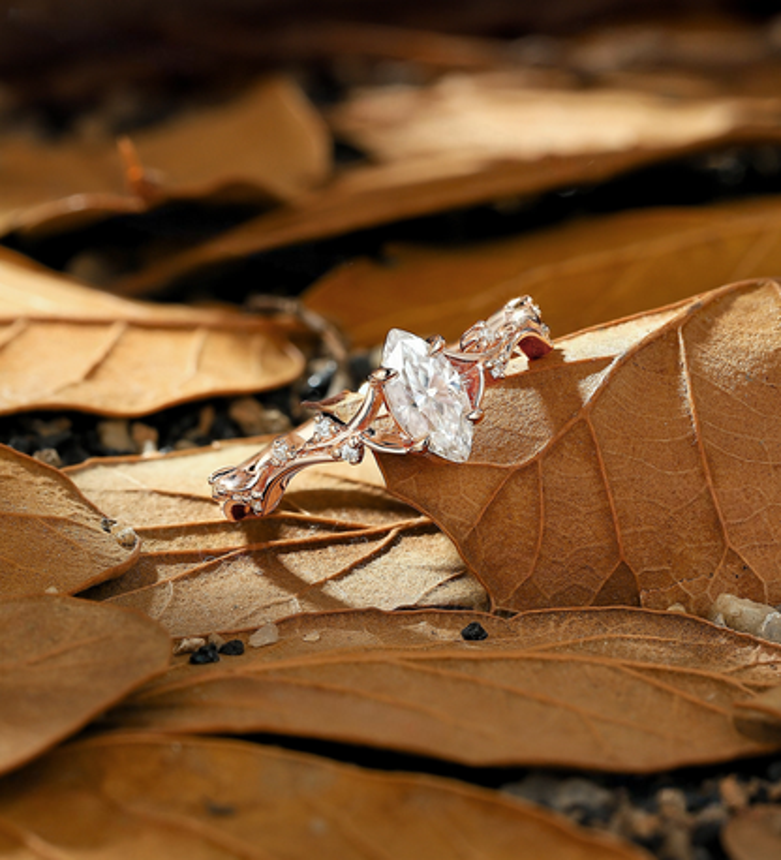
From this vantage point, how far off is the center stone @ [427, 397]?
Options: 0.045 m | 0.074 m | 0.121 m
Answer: 0.074 m
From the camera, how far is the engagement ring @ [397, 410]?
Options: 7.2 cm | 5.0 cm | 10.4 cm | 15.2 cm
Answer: 7.2 cm
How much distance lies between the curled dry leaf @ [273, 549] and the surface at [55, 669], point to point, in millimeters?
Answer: 16 mm.
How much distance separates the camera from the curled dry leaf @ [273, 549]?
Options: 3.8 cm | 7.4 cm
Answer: 7.4 cm
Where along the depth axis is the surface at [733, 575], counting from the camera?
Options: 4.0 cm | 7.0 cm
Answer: 7.0 cm
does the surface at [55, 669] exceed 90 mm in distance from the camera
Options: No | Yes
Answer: No
